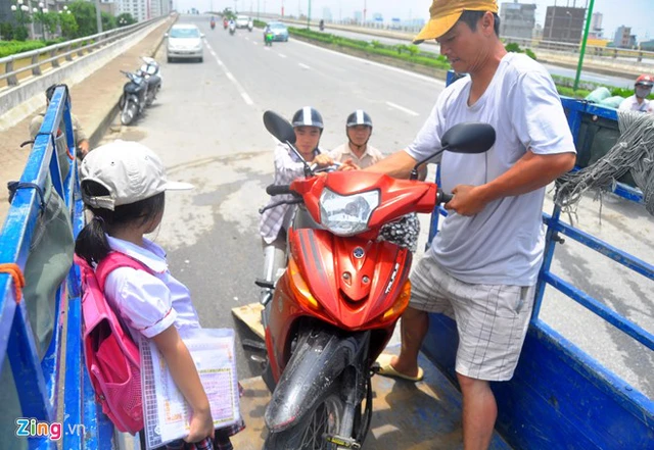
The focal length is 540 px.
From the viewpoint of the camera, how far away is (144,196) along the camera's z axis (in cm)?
161

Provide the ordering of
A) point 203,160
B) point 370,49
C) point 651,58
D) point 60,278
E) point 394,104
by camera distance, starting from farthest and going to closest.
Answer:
point 370,49, point 651,58, point 394,104, point 203,160, point 60,278

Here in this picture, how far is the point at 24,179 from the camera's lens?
4.90ft

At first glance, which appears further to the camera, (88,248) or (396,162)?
(396,162)

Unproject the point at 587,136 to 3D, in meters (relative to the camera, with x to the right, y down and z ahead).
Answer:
(1.02, -0.35, 2.12)

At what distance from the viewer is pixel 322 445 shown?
6.28 ft

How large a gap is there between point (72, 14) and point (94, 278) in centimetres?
4389

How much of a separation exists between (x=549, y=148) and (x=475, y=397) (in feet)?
3.28

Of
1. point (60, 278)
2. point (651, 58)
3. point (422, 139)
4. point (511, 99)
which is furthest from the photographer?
point (651, 58)

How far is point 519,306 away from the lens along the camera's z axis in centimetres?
210

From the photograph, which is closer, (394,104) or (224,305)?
(224,305)

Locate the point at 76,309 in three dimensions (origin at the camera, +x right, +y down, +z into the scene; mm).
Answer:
(-835, 282, 1804)

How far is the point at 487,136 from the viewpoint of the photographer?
1.83m

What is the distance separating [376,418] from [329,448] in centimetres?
78

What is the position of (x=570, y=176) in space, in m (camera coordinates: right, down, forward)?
(0.94, -0.19, 2.10)

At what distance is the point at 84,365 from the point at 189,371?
380 millimetres

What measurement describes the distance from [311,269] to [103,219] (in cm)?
68

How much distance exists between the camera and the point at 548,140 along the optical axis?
1.79 m

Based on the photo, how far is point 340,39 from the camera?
3619 centimetres

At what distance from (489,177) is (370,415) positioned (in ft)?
3.44

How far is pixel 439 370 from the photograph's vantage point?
292 centimetres

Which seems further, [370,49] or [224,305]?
[370,49]

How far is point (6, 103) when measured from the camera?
30.2ft
